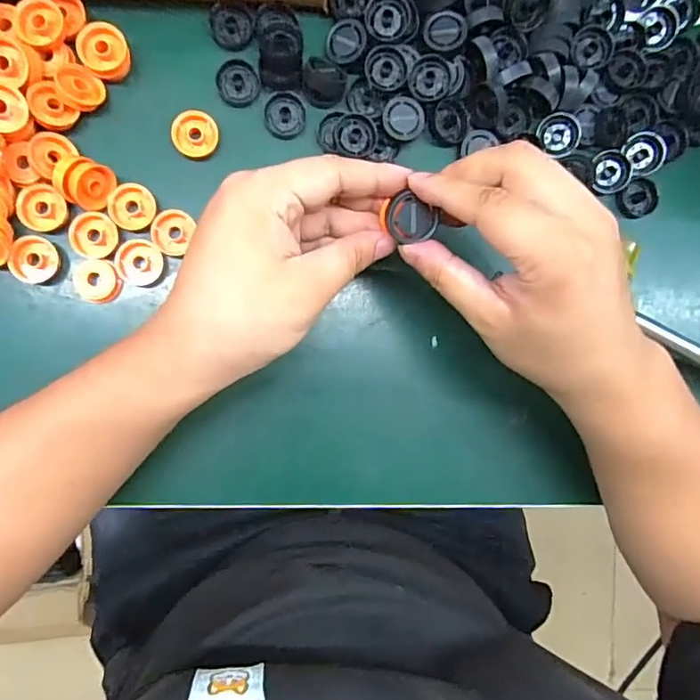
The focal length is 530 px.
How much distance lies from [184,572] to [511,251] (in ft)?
1.170

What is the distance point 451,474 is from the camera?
1.112 ft

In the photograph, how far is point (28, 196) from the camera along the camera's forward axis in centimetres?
29.7

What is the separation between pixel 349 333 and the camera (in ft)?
1.086

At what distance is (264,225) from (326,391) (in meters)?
0.136

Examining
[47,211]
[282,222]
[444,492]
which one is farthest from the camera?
[444,492]

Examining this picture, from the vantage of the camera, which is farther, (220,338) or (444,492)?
(444,492)

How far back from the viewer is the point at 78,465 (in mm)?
240

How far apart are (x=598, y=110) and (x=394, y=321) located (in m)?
0.186

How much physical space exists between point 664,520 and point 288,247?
25.2cm

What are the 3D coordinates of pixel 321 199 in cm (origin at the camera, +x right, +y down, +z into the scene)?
(-1.3, -6.7, 23.7)

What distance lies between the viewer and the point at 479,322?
0.256 m

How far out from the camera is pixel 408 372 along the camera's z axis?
33.7 centimetres

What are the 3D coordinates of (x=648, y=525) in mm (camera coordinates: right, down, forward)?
(172, 101, 306)

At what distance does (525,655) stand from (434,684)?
6.9cm

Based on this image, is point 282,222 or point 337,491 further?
point 337,491

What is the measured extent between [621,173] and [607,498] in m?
0.203

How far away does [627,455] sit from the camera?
11.03 inches

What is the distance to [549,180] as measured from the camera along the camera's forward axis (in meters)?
0.226

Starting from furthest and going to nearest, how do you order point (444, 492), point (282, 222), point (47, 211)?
point (444, 492), point (47, 211), point (282, 222)

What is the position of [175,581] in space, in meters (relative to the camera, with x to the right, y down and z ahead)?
(-0.138, 0.183, 0.421)

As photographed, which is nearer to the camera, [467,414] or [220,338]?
[220,338]

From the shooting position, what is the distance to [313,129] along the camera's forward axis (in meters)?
0.322
